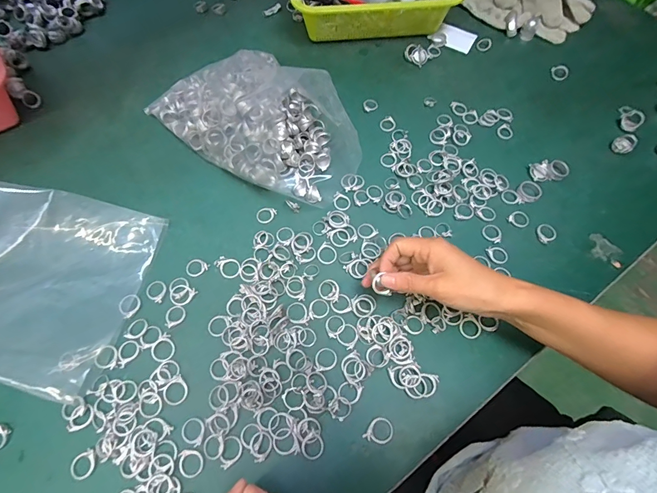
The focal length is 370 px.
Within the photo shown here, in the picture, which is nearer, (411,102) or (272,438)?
(272,438)

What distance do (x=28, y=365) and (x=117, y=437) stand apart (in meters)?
0.113

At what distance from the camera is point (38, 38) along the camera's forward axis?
1.893ft

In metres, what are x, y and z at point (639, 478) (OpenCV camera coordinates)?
(0.156, 0.116, 0.190)

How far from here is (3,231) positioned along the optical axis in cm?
39.4

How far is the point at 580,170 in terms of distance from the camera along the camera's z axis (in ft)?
1.657

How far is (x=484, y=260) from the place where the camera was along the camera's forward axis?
17.37 inches

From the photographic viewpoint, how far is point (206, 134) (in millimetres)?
457

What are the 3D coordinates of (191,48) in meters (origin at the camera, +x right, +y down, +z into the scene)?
(-0.223, -0.322, 0.598)

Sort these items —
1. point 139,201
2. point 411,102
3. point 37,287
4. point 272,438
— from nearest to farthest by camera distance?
point 272,438 < point 37,287 < point 139,201 < point 411,102

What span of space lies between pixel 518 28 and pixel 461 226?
0.411 metres

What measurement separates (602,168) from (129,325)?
24.55 inches

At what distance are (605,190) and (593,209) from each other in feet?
0.133

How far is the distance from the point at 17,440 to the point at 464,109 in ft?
2.162

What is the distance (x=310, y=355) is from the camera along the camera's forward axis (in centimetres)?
38.8

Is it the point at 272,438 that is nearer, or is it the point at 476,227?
the point at 272,438

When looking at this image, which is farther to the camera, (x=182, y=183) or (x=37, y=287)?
(x=182, y=183)

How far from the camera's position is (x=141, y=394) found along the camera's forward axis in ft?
1.200

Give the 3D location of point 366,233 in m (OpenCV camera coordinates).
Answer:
(0.046, -0.015, 0.452)

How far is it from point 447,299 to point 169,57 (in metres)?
0.563

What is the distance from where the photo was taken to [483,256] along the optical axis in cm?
44.3

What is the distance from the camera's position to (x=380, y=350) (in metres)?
0.389

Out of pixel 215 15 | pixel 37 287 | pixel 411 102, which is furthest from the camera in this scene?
pixel 215 15
